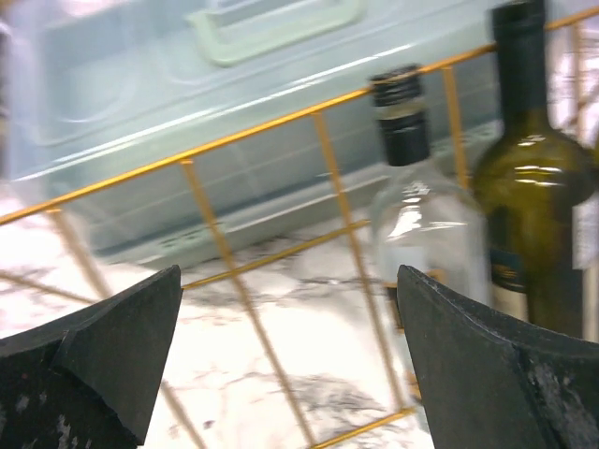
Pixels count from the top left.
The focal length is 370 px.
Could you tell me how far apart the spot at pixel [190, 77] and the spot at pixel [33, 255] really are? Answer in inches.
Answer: ~14.2 in
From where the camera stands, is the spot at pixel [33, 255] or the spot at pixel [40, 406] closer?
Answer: The spot at pixel [40, 406]
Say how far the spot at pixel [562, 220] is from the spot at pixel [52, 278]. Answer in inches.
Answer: ~19.9 in
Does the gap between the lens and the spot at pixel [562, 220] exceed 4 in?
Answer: Yep
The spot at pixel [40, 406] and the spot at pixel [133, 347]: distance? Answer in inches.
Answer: ~1.5 in
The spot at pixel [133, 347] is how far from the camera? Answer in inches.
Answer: ~4.3 in
